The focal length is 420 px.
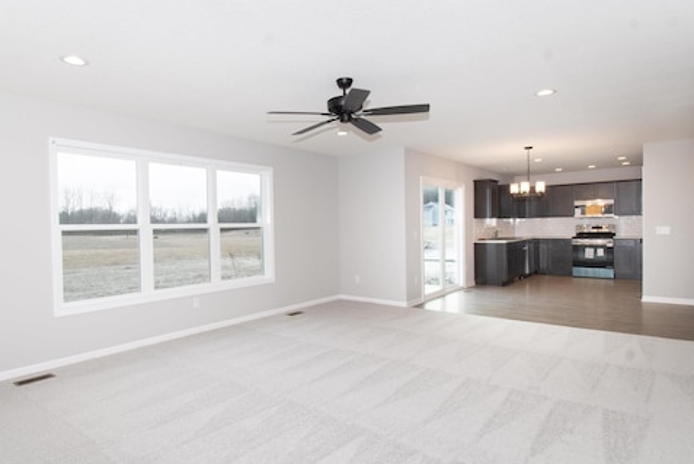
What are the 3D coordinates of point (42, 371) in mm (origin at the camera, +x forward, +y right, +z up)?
(3670, -2869, -1317)

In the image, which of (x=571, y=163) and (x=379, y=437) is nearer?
(x=379, y=437)

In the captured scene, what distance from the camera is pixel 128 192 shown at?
4525mm

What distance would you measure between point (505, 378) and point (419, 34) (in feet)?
9.17

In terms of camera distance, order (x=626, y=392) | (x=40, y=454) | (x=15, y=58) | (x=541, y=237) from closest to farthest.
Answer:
(x=40, y=454), (x=15, y=58), (x=626, y=392), (x=541, y=237)

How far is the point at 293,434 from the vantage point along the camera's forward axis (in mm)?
2632

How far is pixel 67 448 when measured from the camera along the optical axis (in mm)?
2389

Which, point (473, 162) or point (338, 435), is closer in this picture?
point (338, 435)

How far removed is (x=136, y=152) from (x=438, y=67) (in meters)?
3.29

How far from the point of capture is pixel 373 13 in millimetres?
2542

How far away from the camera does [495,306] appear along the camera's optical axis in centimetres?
680

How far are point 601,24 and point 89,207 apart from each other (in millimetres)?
4625

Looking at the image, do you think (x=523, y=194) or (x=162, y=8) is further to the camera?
(x=523, y=194)

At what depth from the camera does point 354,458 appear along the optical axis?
7.77ft

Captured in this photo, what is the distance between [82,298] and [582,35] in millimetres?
4884

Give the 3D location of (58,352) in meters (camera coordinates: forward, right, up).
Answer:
(3.83, -2.83, -1.18)

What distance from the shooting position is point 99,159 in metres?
4.28

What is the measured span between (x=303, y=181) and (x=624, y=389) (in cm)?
482

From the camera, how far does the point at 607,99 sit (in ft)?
14.9

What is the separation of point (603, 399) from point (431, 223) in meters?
4.87

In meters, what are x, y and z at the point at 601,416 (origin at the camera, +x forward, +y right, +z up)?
(2.99, 1.69, -1.24)

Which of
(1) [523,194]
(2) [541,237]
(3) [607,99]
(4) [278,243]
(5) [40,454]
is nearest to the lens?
(5) [40,454]

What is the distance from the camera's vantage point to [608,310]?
6.47 m
